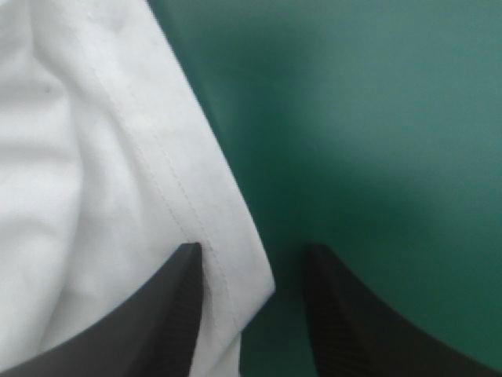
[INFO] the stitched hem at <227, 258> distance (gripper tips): 1 centimeter
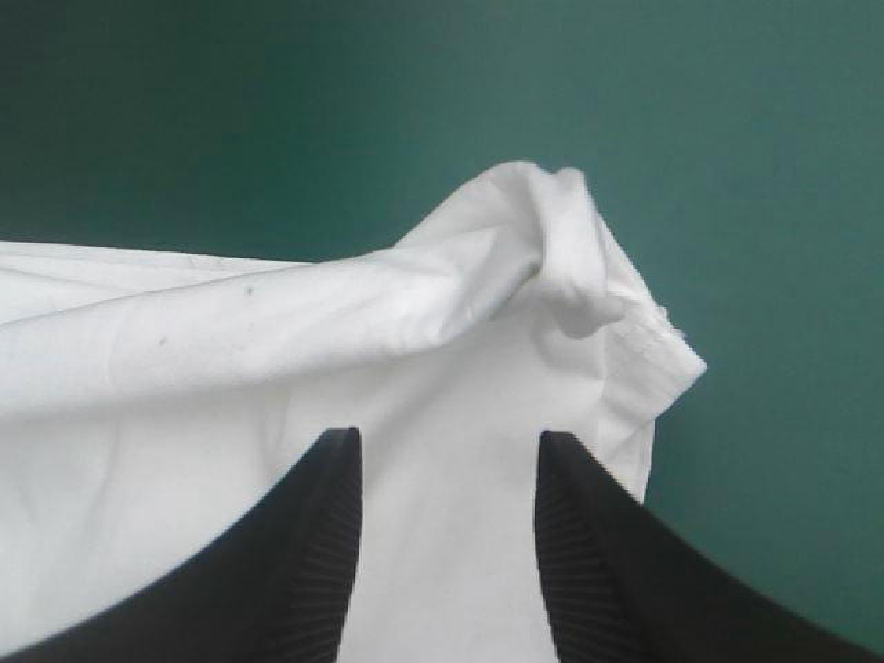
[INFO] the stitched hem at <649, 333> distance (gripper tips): 11 centimeters
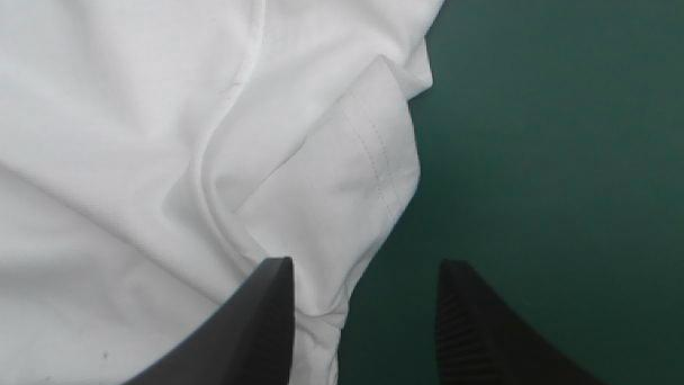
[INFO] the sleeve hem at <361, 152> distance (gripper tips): 9 centimeters
